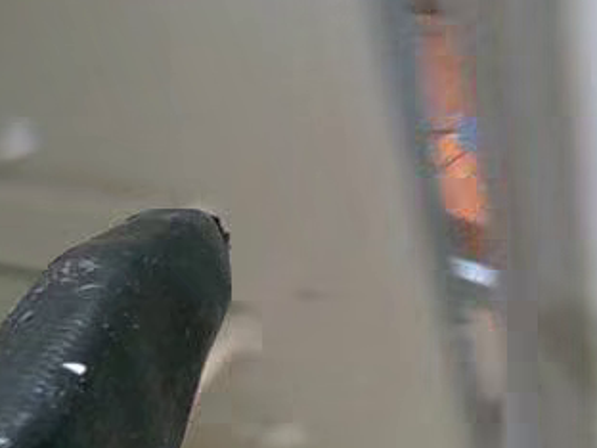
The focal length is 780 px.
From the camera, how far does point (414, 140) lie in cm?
24.2

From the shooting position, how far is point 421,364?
308 millimetres

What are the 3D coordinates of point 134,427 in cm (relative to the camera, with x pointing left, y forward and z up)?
(1.5, 7.6, -1.9)

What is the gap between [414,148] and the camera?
9.60 inches

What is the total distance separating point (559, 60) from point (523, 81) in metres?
0.012

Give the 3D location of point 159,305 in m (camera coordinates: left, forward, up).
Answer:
(0.014, 0.082, -0.008)

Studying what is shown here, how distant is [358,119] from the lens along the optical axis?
0.815ft

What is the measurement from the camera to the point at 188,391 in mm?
92

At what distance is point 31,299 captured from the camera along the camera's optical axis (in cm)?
7.6

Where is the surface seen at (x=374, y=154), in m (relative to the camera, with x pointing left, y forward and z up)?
(-0.025, 0.254, 0.023)

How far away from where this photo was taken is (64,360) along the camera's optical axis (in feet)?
0.221

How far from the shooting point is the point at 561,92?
21.9 cm

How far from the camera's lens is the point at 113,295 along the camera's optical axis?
0.075 meters

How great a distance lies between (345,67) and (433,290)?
88 millimetres

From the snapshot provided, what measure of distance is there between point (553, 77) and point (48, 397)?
18.6 cm

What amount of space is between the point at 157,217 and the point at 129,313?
2.1 centimetres
